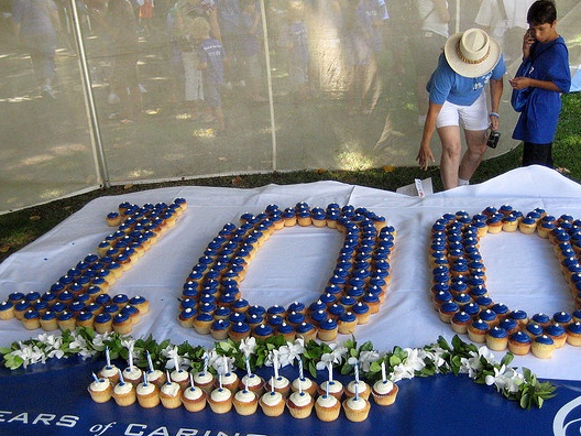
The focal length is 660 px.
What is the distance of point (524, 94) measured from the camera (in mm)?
4677

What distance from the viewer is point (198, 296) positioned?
2903 millimetres

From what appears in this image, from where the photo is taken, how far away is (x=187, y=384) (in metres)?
2.28

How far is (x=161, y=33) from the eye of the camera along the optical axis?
5.93 meters

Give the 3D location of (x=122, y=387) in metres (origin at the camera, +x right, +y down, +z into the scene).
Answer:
(-0.58, 0.58, 2.24)

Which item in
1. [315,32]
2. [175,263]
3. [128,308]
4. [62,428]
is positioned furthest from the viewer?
[315,32]

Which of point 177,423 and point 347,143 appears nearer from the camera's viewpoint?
point 177,423

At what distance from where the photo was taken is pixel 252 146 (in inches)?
252

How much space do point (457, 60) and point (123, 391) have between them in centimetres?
333

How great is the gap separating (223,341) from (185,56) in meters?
4.09

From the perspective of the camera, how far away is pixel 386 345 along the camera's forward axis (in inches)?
97.9

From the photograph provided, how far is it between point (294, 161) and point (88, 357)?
4.12 m

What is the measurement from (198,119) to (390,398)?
15.0 feet

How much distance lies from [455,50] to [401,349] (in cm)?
287

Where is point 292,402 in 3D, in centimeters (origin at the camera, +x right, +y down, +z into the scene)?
(1, 60, 212)

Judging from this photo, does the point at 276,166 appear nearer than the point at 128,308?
No

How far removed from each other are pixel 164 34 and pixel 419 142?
2.54 m

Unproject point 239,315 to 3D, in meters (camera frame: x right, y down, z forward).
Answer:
(-0.21, 0.40, 2.66)

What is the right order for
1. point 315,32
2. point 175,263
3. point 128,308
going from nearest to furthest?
point 128,308 < point 175,263 < point 315,32

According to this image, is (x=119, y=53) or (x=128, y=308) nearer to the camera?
(x=128, y=308)

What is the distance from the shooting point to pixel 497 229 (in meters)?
3.34

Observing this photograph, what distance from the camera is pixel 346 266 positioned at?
3.01 metres

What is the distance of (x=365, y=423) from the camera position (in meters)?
2.06
